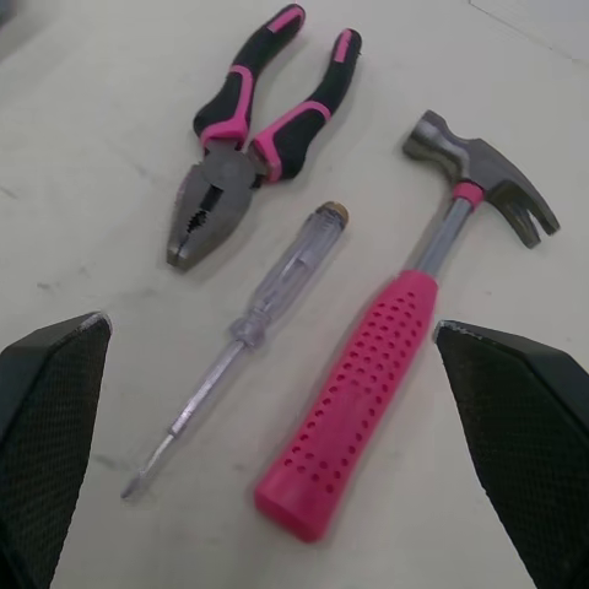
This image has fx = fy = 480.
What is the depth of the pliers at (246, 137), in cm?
20.0
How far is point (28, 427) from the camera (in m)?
0.06
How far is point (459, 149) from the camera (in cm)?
21.1
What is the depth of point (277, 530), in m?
0.15
